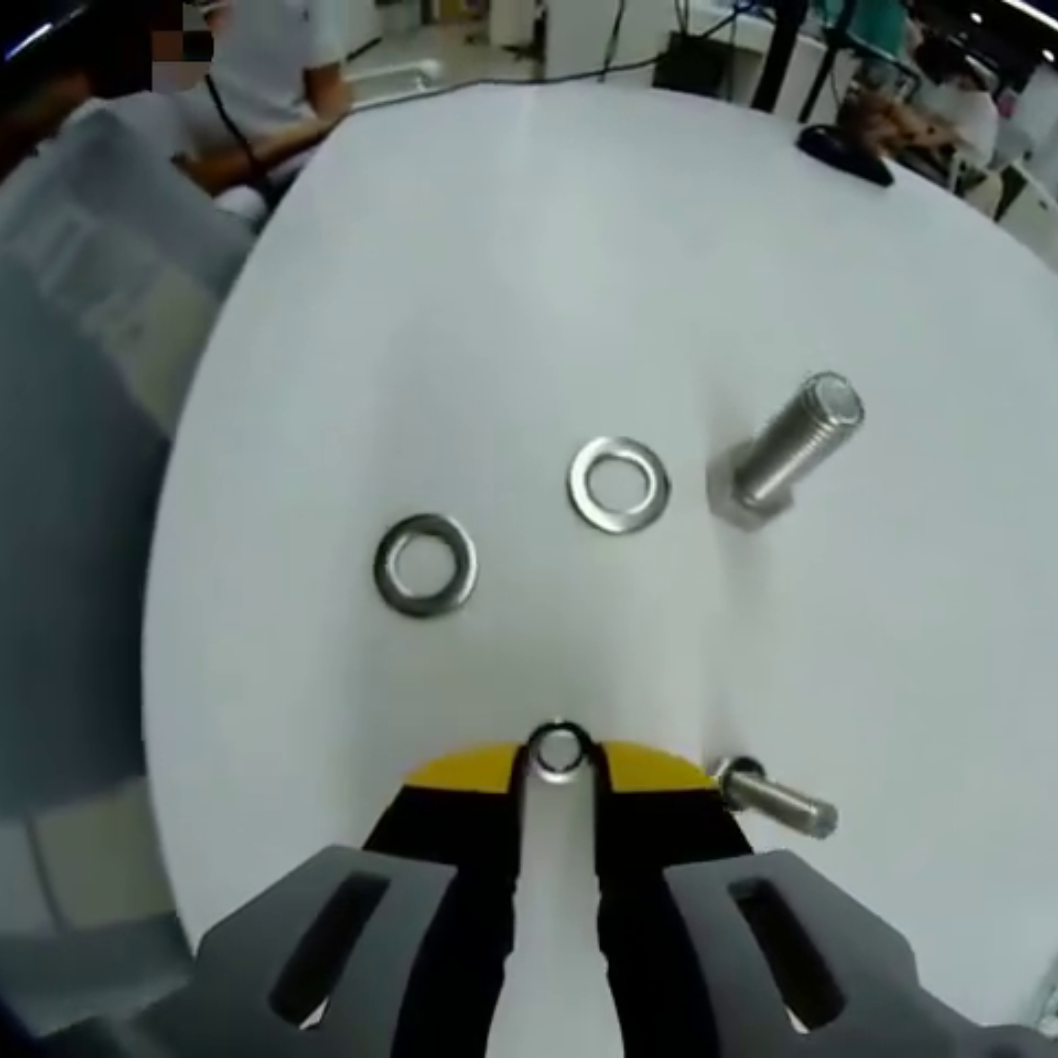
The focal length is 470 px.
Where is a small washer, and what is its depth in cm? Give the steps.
Location: (624, 450)
Edge pixels: (569, 486), (668, 486)
Size in pixels = 668 - 569 = 99 px
Physical size ≈ 3.5 cm
Depth = focal length · physical size / size in pixels = 470 · 3.5 / 99 = 16.6 cm
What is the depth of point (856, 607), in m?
0.150
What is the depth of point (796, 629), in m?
0.148
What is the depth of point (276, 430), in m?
0.167
